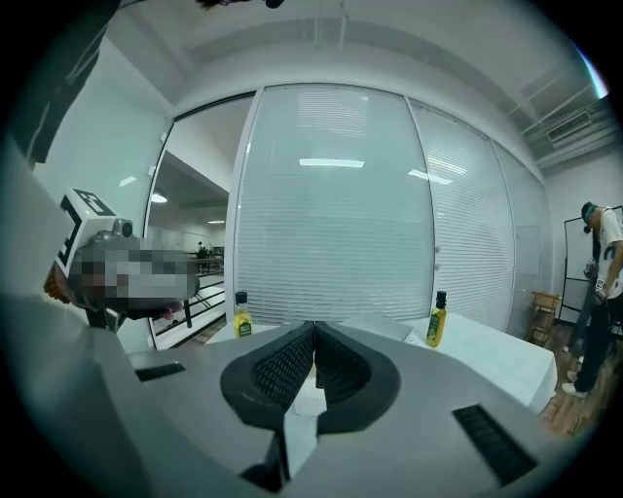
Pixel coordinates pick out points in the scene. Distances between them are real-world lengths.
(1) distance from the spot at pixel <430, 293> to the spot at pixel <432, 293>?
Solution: 0.010 meters
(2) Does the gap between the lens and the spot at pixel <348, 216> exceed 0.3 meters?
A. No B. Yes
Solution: B
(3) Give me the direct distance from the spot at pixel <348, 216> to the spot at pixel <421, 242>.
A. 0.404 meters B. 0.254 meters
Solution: A
